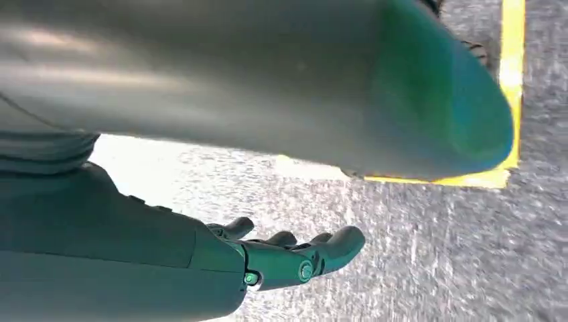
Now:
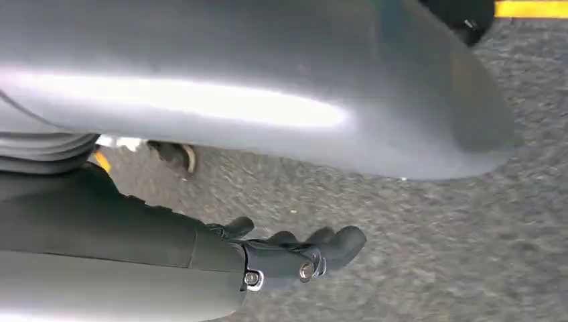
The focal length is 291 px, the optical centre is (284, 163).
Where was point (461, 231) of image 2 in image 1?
[472, 250]
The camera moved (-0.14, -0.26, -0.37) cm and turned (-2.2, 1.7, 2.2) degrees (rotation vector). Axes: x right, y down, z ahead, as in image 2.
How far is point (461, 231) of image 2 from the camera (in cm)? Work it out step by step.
Match in image 1: (472, 250)
Lens distortion: small
Without the rotation = (472, 250) rotated by (2.2, -1.7, -2.2) degrees = (461, 230)
Parallax in y = 230 − 231 = -1 px, too small to triangulate
Estimated depth ≈ 58.9 cm
